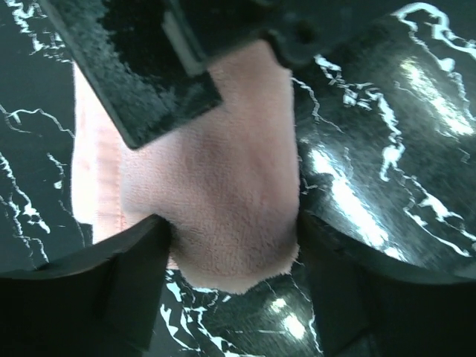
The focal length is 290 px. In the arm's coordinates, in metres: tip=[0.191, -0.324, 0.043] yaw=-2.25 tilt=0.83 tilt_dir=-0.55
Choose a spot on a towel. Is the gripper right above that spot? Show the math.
Towel: at (220, 176)
Spot straight below the gripper: (235, 218)
Gap right in the picture ≈ -0.003 m
Gap up in the picture ≈ 0.022 m
Picture right, in the arm's axes = (cos(yaw), sin(yaw)) = (cos(-2.25), sin(-2.25)) = (-0.628, -0.778)
Picture up, in the arm's axes = (-sin(yaw), cos(yaw)) = (0.778, -0.628)
Move = gap right · picture right + gap up · picture up = -0.003 · (-0.628, -0.778) + 0.022 · (0.778, -0.628) = (0.019, -0.011) m
Target = tip + move = (0.191, -0.324) + (0.019, -0.011) = (0.210, -0.335) m
Length of the move = √(0.019² + (-0.011)²) = 0.022 m
Lined up (within 0.02 m)? 0.022 ≥ 0.02, so no
